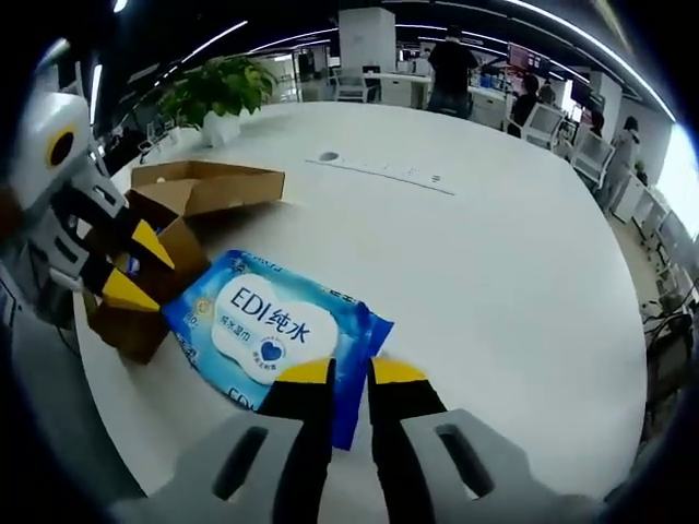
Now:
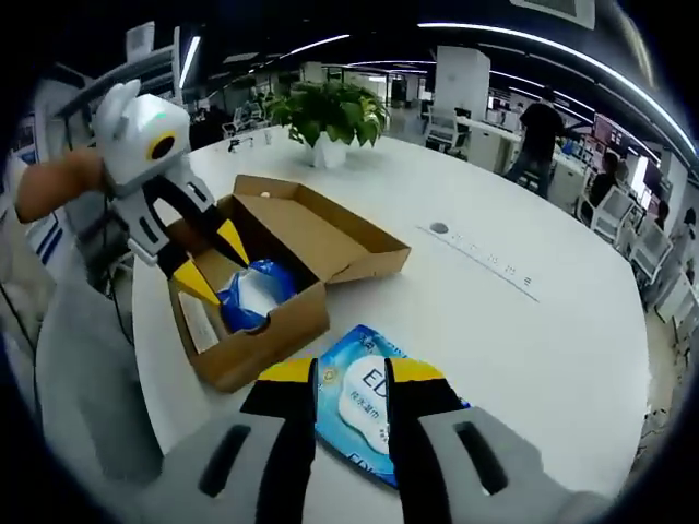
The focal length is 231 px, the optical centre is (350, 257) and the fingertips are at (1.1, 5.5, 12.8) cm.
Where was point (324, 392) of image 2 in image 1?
[200, 325]
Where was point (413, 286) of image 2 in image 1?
[302, 211]
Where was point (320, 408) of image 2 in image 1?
[196, 343]
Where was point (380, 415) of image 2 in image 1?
[252, 336]
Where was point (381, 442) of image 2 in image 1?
[257, 368]
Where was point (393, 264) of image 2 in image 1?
[266, 191]
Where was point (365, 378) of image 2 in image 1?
[233, 299]
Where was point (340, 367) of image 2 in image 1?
[211, 295]
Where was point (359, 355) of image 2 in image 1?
[230, 279]
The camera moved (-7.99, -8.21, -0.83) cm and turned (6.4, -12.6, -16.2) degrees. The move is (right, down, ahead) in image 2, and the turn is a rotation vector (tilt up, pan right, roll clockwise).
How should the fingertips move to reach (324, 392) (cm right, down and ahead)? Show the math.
Match in image 1: (200, 325)
Lens distortion: too large to triangulate
Estimated depth ≈ 18.6 cm
Right of the camera ≈ -2.3 cm
Down from the camera ≈ 12.4 cm
Offset = (right, down, depth) - fingertips = (-2.3, 12.4, 18.6) - (1.1, 5.5, 12.8) = (-3.4, 6.9, 5.8) cm
Between the fingers? no
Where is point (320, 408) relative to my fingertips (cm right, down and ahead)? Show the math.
Match in image 1: (196, 343)
Lens distortion: too large to triangulate
Estimated depth ≈ 17.5 cm
Right of the camera ≈ -2.7 cm
Down from the camera ≈ 13.7 cm
Offset = (right, down, depth) - fingertips = (-2.7, 13.7, 17.5) - (1.1, 5.5, 12.8) = (-3.8, 8.2, 4.7) cm
Between the fingers? no
